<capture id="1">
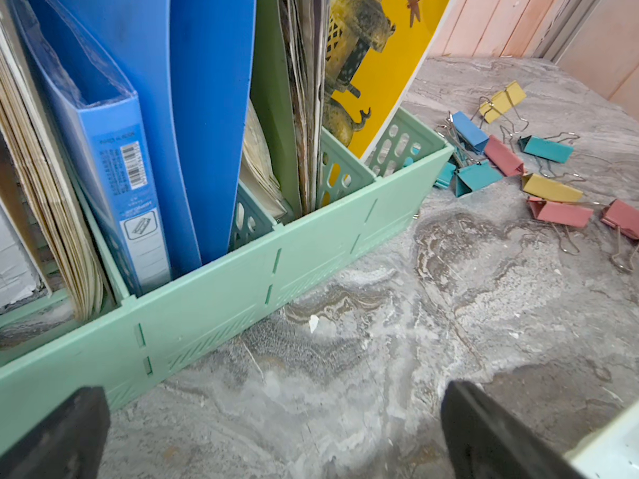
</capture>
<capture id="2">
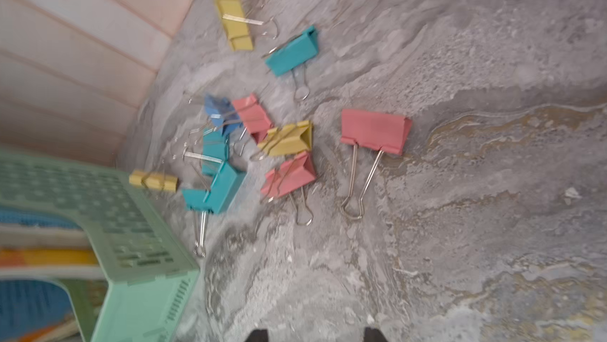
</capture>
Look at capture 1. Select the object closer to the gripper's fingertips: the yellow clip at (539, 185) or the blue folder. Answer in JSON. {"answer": "blue folder"}
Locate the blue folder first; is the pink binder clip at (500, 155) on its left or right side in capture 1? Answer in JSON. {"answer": "right"}
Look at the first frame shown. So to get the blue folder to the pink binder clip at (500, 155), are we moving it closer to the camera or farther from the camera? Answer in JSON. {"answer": "farther"}
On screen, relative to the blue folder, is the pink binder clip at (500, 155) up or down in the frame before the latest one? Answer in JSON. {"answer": "down"}
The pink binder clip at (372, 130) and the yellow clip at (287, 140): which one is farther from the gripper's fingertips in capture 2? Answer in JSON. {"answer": "yellow clip"}
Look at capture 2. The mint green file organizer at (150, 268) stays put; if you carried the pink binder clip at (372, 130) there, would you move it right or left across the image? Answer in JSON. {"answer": "left"}
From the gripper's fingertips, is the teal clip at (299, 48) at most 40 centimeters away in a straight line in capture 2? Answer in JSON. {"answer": true}
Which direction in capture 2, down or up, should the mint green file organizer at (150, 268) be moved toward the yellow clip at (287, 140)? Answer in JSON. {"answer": "up"}
